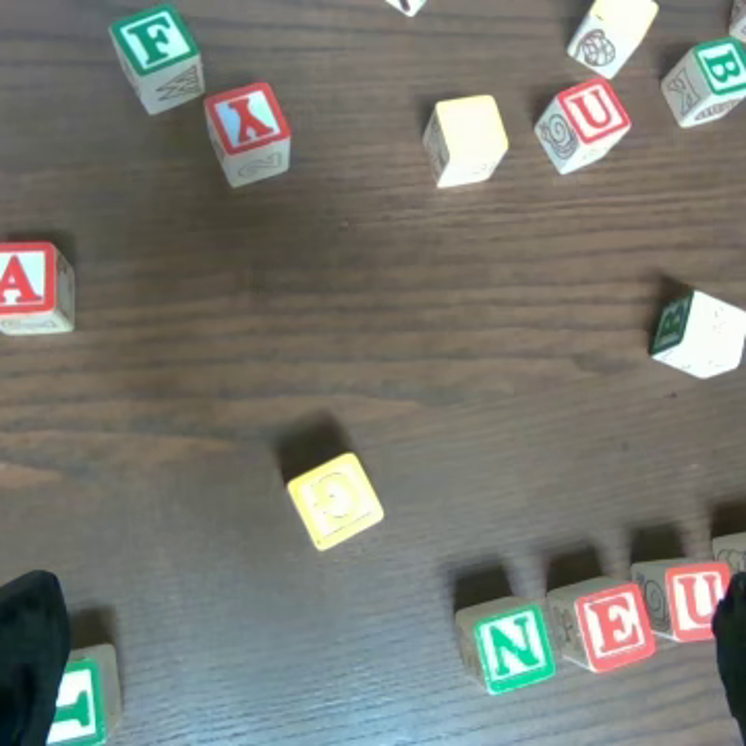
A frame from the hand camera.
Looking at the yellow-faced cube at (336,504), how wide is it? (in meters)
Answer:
Best guess: 0.030 m.
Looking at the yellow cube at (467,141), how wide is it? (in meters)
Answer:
Best guess: 0.040 m.
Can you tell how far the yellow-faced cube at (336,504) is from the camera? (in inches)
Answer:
The camera is 10.7 in from the yellow-faced cube at (336,504).
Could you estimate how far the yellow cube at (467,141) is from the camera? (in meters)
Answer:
0.313 m or so.
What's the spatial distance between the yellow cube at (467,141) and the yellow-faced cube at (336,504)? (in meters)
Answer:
Straight line: 0.175 m.
